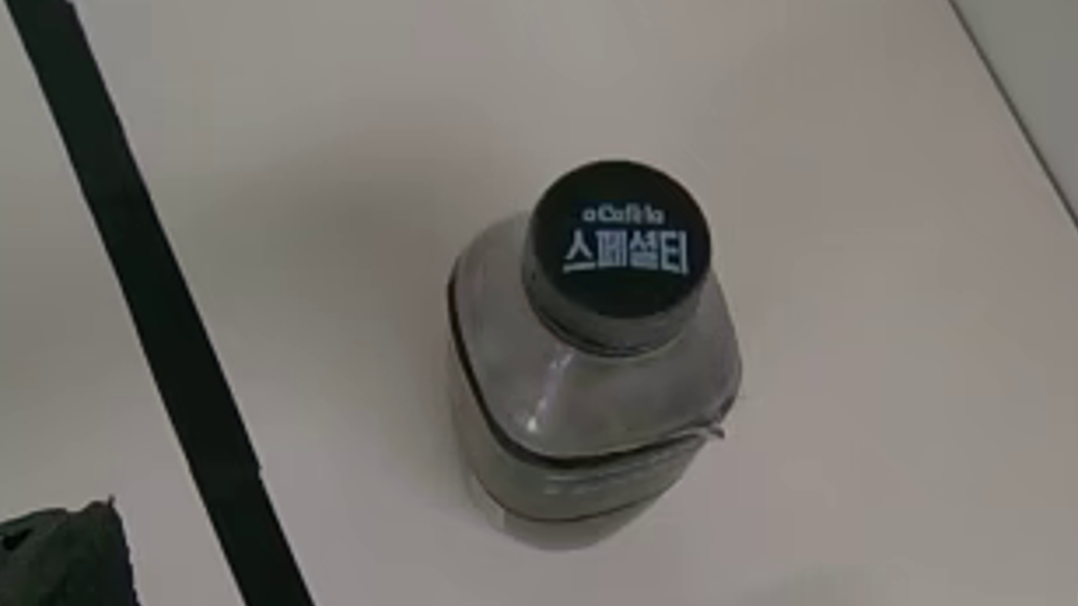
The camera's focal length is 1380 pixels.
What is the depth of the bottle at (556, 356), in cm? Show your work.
Actual size ≈ 6.8 cm
Opposite edges: (455, 383), (729, 310)
Apparent size = sqrt((729 - 455)^2 + (383 - 310)^2) = 284 px
Depth = focal length * actual size / apparent size = 1380 * 6.8 / 284 = 33.0 cm
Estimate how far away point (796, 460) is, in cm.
46.4
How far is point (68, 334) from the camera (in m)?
0.428
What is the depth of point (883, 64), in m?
0.517
